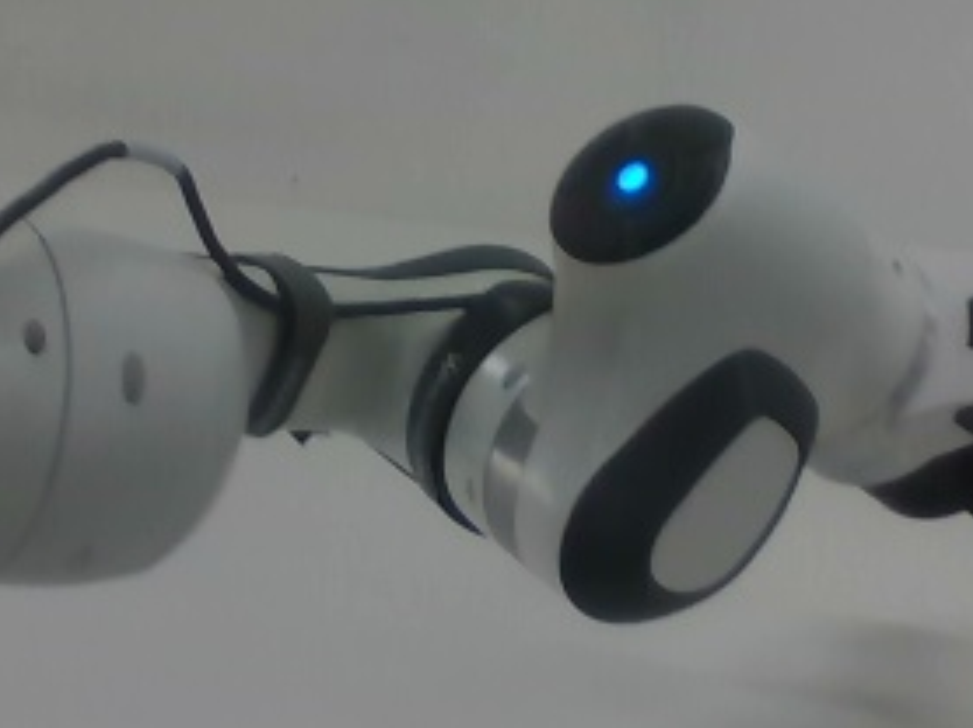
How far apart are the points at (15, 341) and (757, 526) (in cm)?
29.7
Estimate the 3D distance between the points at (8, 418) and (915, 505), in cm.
42.4
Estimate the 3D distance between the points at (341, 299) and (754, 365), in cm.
15.2
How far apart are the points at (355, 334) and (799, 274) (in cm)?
16.4
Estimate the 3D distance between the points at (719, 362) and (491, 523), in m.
0.105
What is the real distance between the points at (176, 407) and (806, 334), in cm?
25.2
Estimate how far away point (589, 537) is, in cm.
72.8
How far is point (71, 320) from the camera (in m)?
0.586
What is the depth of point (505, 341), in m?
0.779
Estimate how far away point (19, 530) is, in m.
0.593
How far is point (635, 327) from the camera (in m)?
0.719
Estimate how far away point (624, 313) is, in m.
0.718
